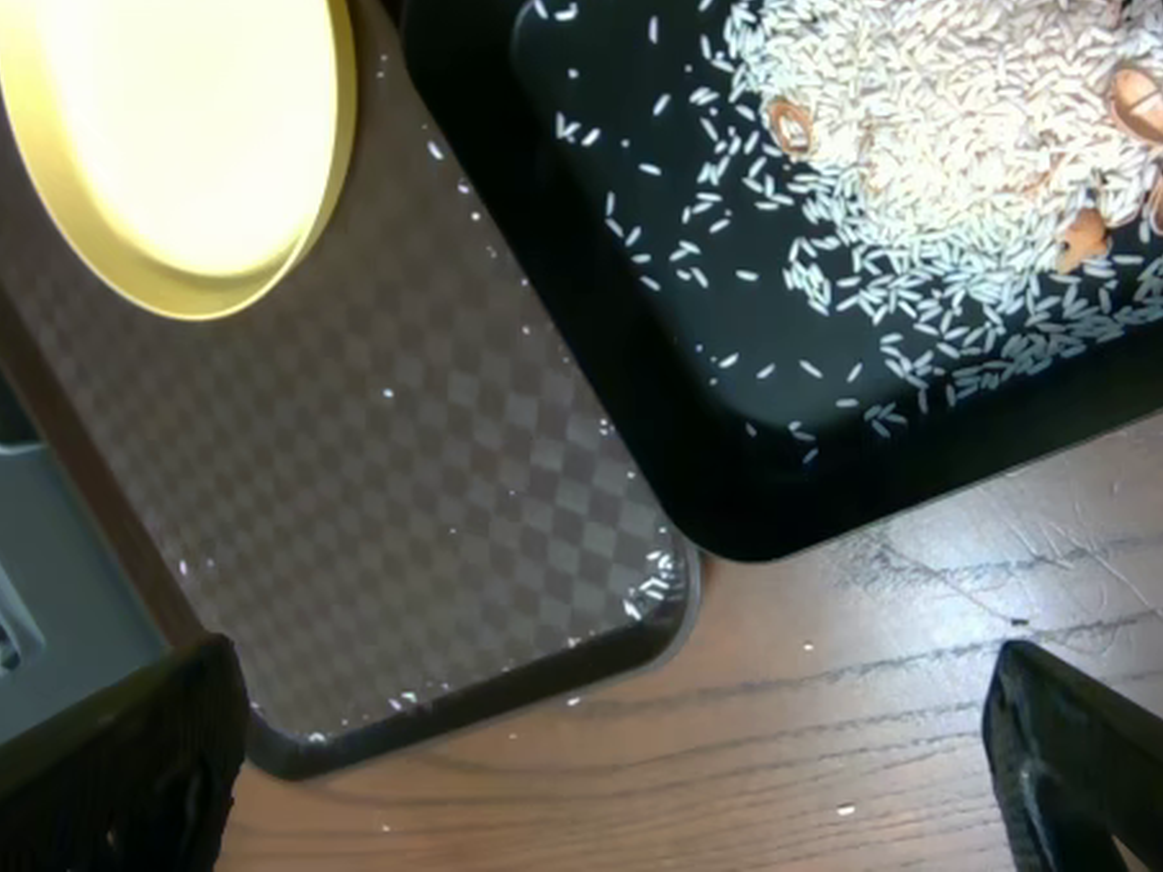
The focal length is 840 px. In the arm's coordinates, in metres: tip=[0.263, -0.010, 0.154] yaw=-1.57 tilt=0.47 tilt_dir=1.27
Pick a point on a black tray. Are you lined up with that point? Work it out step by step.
Black tray: at (757, 502)
Where the gripper would land: (861, 379)
Gap right in the picture ≈ -0.025 m
Gap up in the picture ≈ -0.040 m
Picture right, in the arm's axes = (cos(yaw), sin(yaw)) = (cos(-1.57), sin(-1.57)) = (0.001, -1.000)
Picture up, in the arm's axes = (-sin(yaw), cos(yaw)) = (1.000, 0.001)
Move = gap right × picture right + gap up × picture up = -0.025 × (0.001, -1.000) + (-0.040) × (1.000, 0.001) = (-0.040, 0.025) m
Goal = tip + move = (0.263, -0.010) + (-0.040, 0.025) = (0.223, 0.015) m
Distance to move = √((-0.040)² + 0.025²) = 0.047 m
Lined up (within 0.02 m)? 0.047 ≥ 0.02, so no
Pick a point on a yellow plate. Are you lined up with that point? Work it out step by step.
Yellow plate: at (176, 47)
Where the gripper would land: (861, 379)
Gap right in the picture ≈ -0.261 m
Gap up in the picture ≈ 0.099 m
Picture right, in the arm's axes = (cos(yaw), sin(yaw)) = (cos(-1.57), sin(-1.57)) = (0.001, -1.000)
Picture up, in the arm's axes = (-sin(yaw), cos(yaw)) = (1.000, 0.001)
Move = gap right × picture right + gap up × picture up = -0.261 × (0.001, -1.000) + 0.099 × (1.000, 0.001) = (0.099, 0.261) m
Goal = tip + move = (0.263, -0.010) + (0.099, 0.261) = (0.362, 0.251) m
Distance to move = √(0.099² + 0.261²) = 0.279 m
Lined up (within 0.02 m)? 0.279 ≥ 0.02, so no
